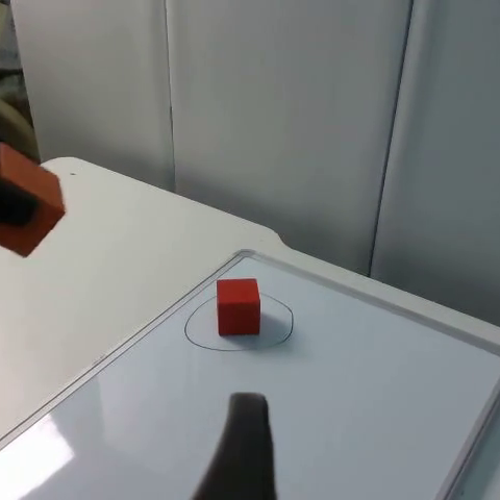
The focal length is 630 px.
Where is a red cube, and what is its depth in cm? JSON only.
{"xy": [239, 297], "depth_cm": 74.0}
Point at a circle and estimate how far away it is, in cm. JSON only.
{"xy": [201, 328], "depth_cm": 77.9}
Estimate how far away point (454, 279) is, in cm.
87.4
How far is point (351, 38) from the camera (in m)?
0.807
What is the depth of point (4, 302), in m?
0.838
